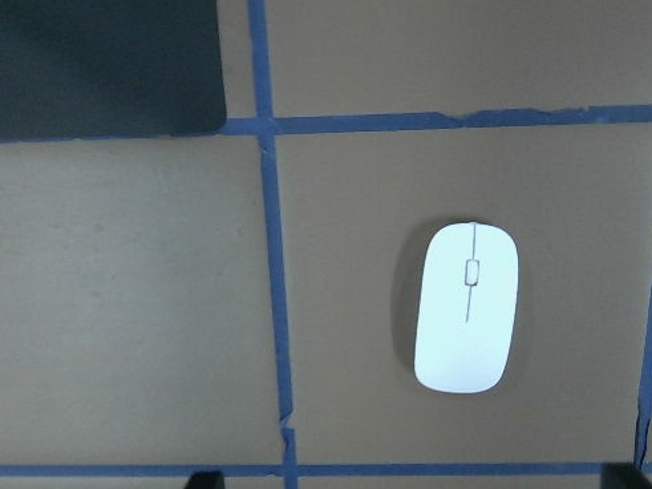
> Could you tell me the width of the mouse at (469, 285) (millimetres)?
I'd estimate 58 mm.
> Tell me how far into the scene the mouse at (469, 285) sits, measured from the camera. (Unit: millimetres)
I'd estimate 376 mm.
